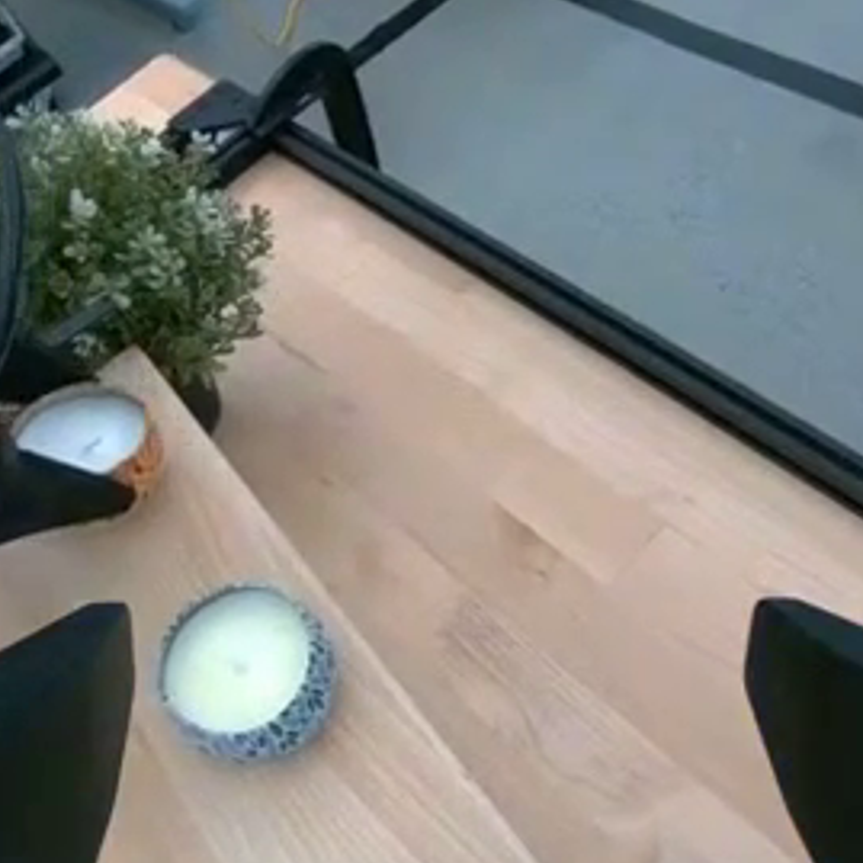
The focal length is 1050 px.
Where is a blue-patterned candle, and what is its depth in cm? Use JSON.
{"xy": [239, 678], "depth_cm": 36.4}
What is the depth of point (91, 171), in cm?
50.4
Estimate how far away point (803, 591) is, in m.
0.51
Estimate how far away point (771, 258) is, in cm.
169.2
